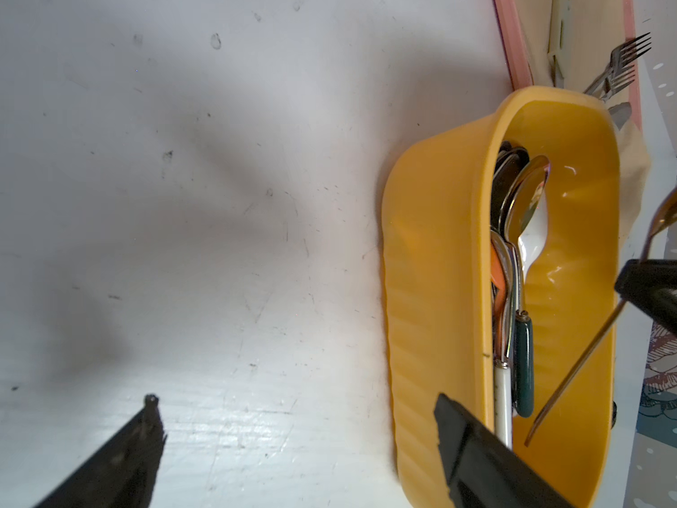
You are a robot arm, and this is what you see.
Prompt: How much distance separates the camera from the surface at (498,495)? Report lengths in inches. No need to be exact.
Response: I'd estimate 3 in.

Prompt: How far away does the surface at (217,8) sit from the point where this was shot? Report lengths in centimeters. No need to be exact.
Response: Close to 11 cm.

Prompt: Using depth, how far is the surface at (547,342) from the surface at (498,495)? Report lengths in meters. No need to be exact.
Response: Best guess: 0.22 m.

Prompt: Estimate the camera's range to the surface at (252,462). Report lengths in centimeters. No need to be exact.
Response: Roughly 14 cm.

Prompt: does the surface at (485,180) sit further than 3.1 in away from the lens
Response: Yes

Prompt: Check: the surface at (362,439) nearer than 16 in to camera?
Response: Yes

